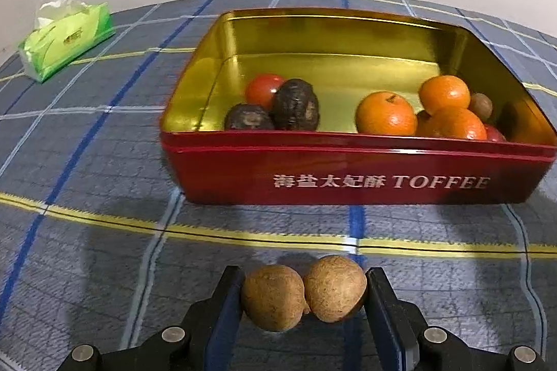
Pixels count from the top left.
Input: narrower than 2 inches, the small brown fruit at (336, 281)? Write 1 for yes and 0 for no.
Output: 1
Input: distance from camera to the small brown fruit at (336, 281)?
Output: around 4.1 inches
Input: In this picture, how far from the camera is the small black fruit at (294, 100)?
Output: around 7.0 inches
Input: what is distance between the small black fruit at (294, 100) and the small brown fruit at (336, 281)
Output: around 4.5 inches
